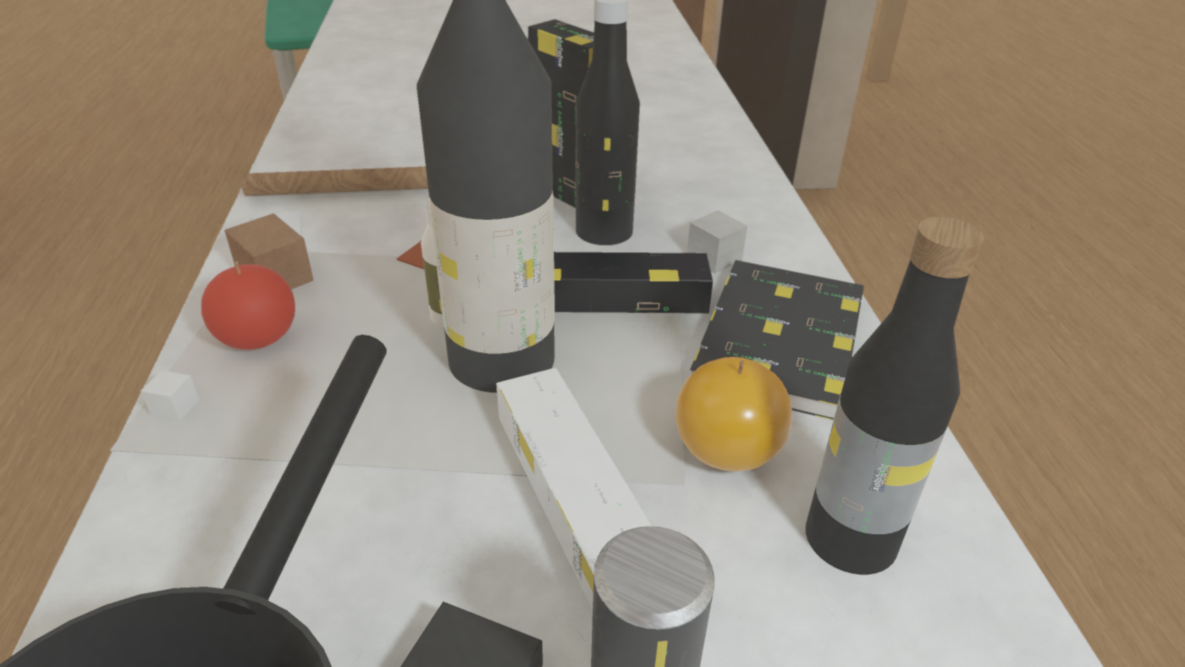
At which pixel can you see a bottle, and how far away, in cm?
(607,134), 75.4 cm

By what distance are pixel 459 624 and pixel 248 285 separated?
1.112 ft

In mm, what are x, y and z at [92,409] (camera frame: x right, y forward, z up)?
(-1024, 1680, -155)

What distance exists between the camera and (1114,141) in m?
2.829

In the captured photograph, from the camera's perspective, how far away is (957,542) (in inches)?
21.18

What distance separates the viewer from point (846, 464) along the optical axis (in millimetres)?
475

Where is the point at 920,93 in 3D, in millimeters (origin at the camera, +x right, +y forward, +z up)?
(1262, 3156, 923)

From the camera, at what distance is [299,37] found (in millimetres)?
2143

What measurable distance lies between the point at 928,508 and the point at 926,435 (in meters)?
0.143

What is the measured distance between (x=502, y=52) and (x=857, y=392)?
29.1cm

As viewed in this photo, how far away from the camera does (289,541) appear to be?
41.6cm

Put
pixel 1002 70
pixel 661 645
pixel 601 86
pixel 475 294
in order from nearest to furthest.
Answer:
pixel 661 645, pixel 475 294, pixel 601 86, pixel 1002 70

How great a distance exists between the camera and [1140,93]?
125.87 inches

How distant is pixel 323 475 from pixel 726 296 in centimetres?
40.5

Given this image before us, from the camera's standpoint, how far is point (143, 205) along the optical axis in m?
2.356

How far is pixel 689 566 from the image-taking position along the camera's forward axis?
1.175ft

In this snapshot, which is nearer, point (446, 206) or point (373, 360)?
point (373, 360)

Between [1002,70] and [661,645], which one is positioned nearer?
[661,645]
